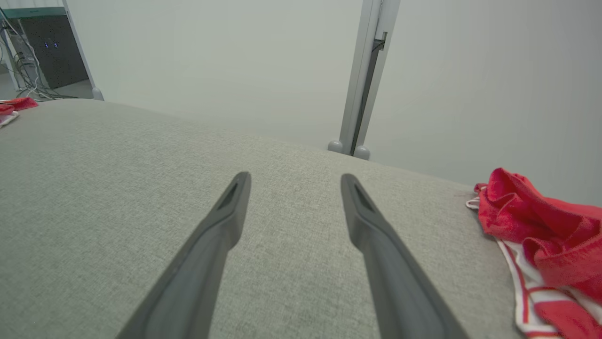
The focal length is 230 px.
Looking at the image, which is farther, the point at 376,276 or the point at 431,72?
the point at 431,72

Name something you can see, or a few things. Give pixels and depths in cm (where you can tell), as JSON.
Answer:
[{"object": "garment", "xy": [14, 104]}, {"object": "grey post", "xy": [364, 75], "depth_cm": 50.2}]

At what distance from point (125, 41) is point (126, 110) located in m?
0.460

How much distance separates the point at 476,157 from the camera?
1.606 ft

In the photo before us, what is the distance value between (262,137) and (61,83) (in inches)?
80.69

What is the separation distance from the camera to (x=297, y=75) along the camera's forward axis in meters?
0.550

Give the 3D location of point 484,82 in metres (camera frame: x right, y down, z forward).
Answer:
(0.351, -0.158, 0.422)

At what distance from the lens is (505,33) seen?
37.5 cm

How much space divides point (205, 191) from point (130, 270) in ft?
0.280

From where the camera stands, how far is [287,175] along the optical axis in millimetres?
249

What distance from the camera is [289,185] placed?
0.761 feet

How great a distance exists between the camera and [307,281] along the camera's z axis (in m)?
0.148

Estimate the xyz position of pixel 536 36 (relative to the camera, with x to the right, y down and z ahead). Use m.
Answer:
(0.399, -0.216, 0.360)

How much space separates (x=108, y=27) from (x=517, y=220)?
104.1 cm

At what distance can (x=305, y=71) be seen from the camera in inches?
21.17

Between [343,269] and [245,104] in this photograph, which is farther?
[245,104]

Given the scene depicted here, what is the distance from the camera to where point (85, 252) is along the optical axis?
6.06 inches
